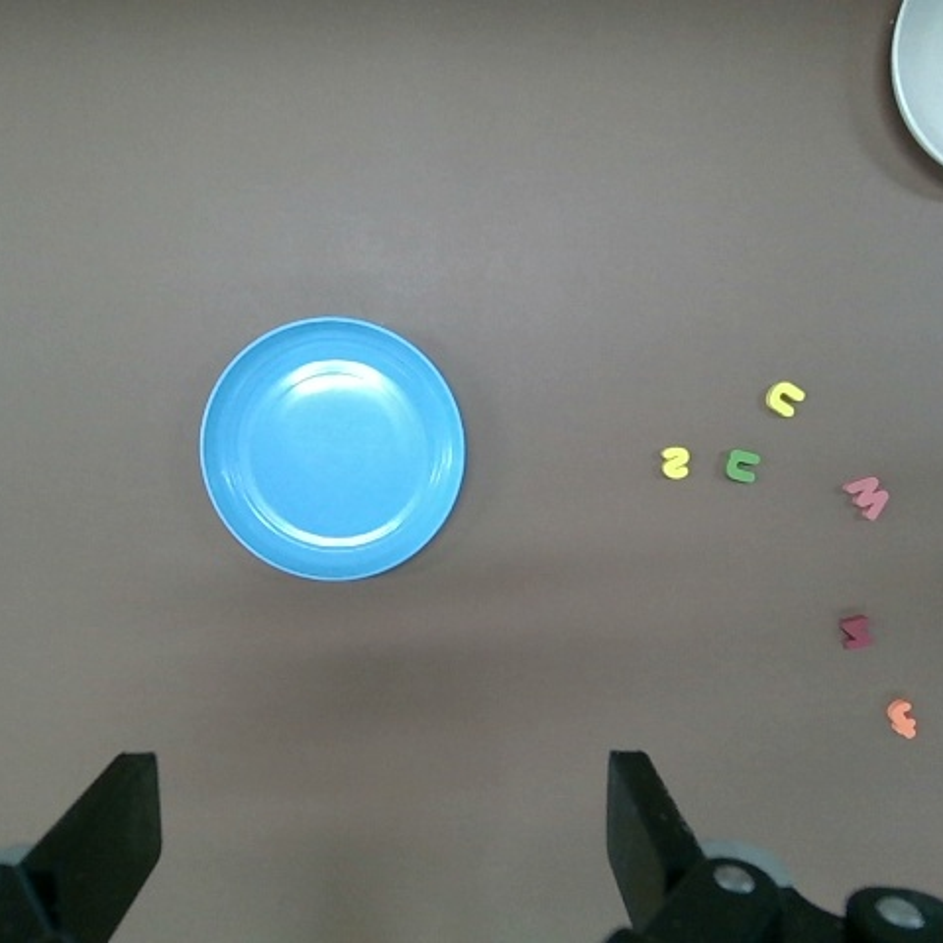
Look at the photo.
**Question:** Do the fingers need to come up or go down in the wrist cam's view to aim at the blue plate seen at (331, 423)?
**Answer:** up

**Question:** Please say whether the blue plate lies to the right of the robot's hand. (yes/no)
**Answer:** no

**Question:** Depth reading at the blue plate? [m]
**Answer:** 0.583

